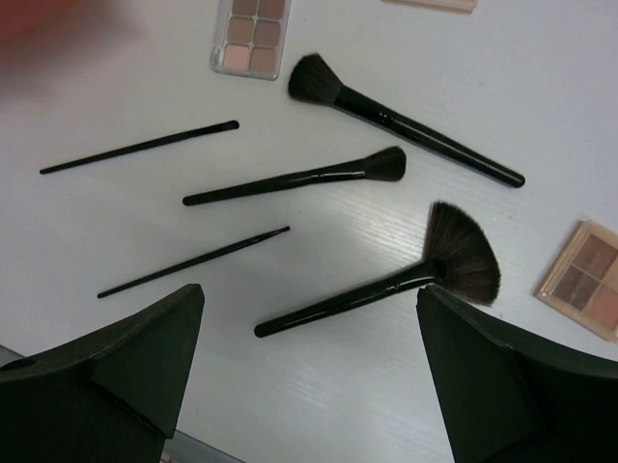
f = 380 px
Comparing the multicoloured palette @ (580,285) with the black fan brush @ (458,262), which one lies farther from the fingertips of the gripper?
the multicoloured palette

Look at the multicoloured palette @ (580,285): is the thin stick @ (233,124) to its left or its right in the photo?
left

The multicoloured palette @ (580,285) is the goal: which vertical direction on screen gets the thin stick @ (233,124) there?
down

